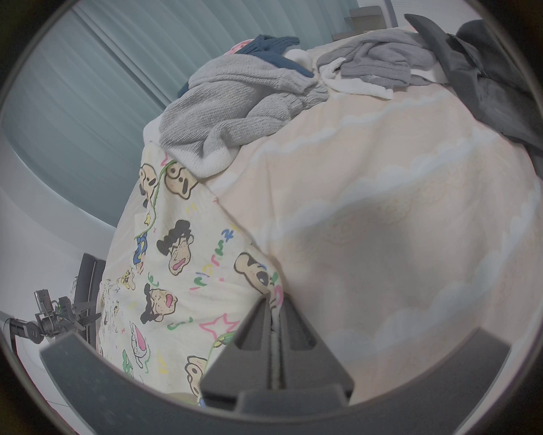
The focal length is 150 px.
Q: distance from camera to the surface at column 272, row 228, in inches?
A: ~3.8 inches
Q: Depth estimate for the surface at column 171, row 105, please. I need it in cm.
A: ~13.3 centimeters
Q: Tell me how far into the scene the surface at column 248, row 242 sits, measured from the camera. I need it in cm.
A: ~9.6 centimeters
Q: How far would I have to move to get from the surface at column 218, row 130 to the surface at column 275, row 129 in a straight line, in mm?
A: ~63 millimeters
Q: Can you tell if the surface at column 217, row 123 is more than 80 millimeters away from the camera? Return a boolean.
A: True
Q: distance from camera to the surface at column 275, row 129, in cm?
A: ~15.1 centimeters
